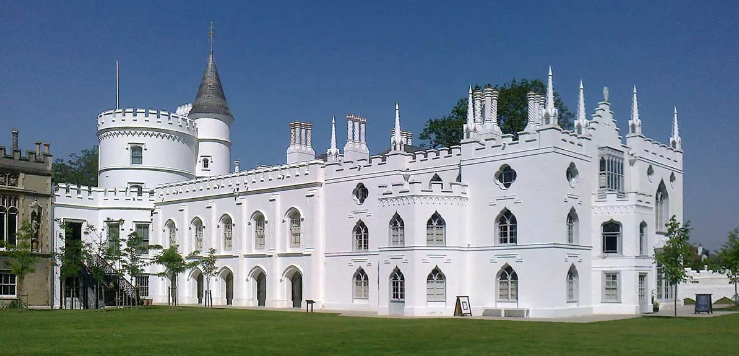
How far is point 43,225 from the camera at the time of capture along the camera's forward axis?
4276cm

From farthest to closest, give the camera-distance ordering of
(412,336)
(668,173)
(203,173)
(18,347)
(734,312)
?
(203,173) → (668,173) → (734,312) → (412,336) → (18,347)

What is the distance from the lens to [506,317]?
32.3 m

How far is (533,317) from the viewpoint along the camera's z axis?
32.4 metres

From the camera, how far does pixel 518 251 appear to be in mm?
33715

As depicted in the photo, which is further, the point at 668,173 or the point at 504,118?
the point at 504,118

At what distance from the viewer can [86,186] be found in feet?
154

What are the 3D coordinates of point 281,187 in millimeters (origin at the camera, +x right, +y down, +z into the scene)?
(-4748, 537, 43129)

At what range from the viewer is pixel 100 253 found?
46295 mm

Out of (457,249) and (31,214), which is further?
(31,214)

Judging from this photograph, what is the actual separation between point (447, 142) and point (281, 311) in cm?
2927

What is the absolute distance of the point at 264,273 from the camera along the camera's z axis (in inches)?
1731

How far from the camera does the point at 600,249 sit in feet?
115

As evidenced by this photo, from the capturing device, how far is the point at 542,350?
17.8 m

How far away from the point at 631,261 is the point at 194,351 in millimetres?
22940

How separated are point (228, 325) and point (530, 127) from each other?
55.0 feet

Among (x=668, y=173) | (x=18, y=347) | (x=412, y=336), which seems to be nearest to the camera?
(x=18, y=347)

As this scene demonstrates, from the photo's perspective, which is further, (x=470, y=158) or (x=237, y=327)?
(x=470, y=158)

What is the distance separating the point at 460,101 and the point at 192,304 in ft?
90.1

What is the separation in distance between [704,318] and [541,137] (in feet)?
31.2

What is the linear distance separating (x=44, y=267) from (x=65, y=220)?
3.64 metres

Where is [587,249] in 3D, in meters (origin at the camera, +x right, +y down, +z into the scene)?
(9.47, 3.12, 34.62)

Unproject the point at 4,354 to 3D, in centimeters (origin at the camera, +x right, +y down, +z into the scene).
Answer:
(-744, 359, 1619)
